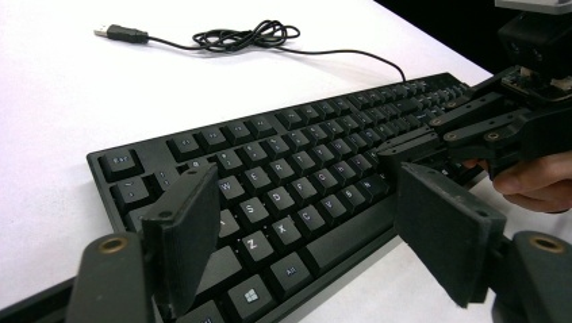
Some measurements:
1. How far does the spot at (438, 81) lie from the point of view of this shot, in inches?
14.5 in.
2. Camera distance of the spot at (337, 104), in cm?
26.2 cm.
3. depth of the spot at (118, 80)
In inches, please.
9.4 in.
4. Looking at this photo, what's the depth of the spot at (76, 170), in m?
0.175 m.
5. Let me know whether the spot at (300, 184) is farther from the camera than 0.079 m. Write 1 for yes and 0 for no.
1
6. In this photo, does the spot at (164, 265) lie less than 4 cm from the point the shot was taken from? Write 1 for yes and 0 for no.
0
